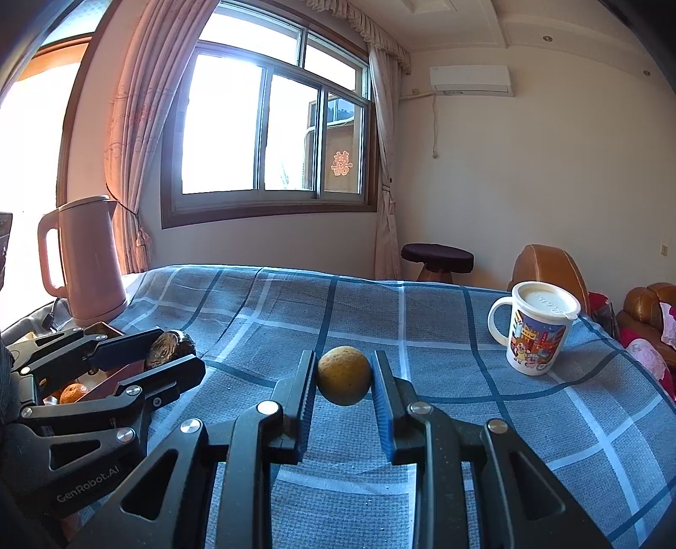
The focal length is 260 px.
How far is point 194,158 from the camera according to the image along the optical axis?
106.6cm

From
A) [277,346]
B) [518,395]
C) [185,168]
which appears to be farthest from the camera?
[185,168]

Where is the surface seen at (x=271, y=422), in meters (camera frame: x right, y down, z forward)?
(-0.022, 0.041, 0.072)

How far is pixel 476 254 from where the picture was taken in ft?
6.92

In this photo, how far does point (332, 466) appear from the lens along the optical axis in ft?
0.53

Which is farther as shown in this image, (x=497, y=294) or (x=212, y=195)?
(x=212, y=195)

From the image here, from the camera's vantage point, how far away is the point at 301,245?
5.627ft

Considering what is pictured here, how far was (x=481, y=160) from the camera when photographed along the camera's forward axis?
1844mm

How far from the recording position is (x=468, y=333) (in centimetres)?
33.1

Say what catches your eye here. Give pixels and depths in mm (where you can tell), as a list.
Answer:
- blue checked cloth (423, 321): 347 mm
- pink kettle (87, 262)
- yellow round fruit (344, 381): 103 mm

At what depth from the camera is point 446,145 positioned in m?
2.00

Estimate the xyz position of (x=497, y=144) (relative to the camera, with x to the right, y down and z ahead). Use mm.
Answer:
(1375, -1285, 1704)

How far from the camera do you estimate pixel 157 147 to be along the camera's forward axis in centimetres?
81.5

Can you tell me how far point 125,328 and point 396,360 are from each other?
0.41 metres

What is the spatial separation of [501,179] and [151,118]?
96.69 inches

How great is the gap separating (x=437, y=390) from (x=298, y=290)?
9.70 inches

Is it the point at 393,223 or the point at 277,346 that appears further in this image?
the point at 393,223

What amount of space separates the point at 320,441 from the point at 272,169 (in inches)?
64.73
